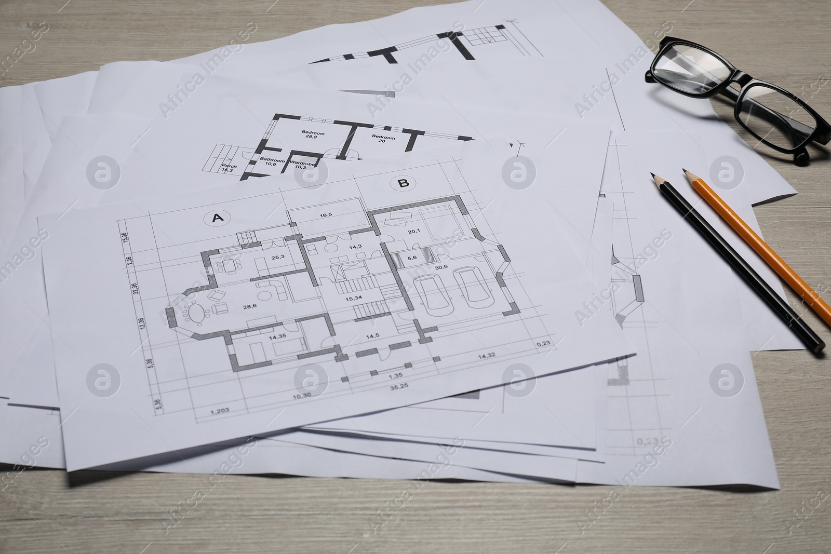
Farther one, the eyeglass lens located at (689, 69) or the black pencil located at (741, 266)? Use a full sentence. Depth comparison of the eyeglass lens located at (689, 69) and the black pencil located at (741, 266): the farther is the eyeglass lens.
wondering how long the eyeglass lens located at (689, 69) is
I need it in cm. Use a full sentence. At its longest, the eyeglass lens located at (689, 69) measures roughly 5.7 cm.
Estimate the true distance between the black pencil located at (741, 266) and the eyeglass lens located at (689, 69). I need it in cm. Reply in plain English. Straight-line distance, the black pencil located at (741, 266) to the eyeglass lens located at (689, 69): 19.4 cm.
